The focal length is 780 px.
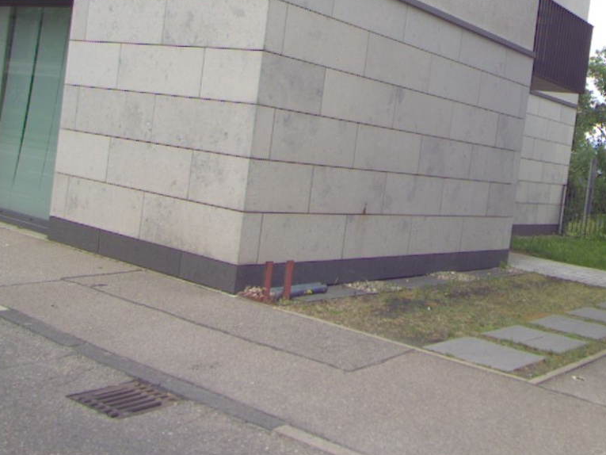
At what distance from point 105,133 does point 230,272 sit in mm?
2444

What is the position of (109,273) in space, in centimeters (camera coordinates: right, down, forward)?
(-186, 42, 810)

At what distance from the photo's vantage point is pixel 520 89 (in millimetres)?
11662

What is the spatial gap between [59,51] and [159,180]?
3.03 meters

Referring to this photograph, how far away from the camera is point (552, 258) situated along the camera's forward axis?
13.7 m

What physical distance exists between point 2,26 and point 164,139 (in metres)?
4.13

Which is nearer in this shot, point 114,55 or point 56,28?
point 114,55

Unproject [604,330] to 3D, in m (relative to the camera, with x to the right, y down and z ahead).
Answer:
(3.08, 1.02, 7.74)

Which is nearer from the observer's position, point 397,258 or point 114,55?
point 114,55

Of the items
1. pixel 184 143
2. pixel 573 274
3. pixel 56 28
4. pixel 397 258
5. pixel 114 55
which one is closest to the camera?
pixel 184 143

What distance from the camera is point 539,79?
43.1 feet

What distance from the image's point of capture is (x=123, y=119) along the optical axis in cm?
883

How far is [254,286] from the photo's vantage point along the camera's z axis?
780 centimetres

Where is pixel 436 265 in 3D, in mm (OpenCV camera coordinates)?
(1801, 503, 10466)

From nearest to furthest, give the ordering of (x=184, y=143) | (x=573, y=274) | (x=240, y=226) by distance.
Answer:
1. (x=240, y=226)
2. (x=184, y=143)
3. (x=573, y=274)

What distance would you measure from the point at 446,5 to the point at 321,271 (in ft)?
12.3

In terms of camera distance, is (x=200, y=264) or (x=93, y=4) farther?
(x=93, y=4)

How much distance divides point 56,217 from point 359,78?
3852mm

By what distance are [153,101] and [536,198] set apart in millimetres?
12142

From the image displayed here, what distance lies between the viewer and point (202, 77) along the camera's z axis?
8083mm

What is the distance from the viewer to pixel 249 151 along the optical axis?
7.59 meters

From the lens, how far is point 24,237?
31.6ft

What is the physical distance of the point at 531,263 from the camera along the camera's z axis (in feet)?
41.3
